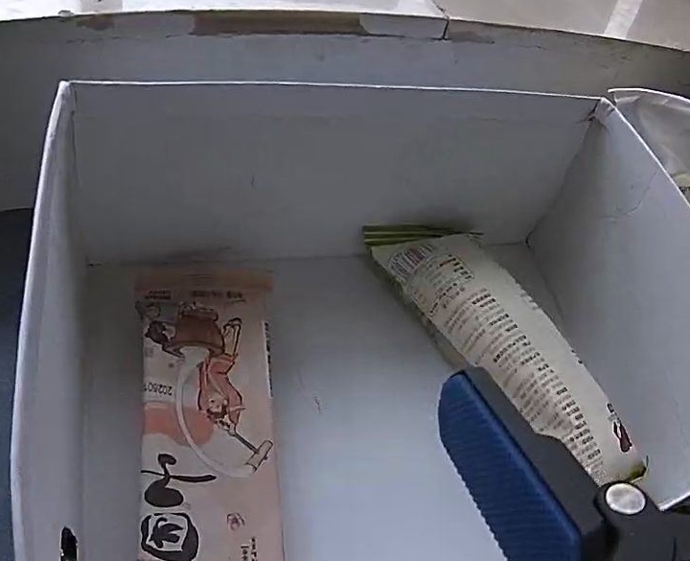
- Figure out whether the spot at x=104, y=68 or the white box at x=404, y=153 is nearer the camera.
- the spot at x=104, y=68
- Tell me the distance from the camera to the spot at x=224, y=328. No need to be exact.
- 268 millimeters
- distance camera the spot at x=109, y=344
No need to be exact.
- 267 millimeters
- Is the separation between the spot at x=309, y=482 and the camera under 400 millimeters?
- yes
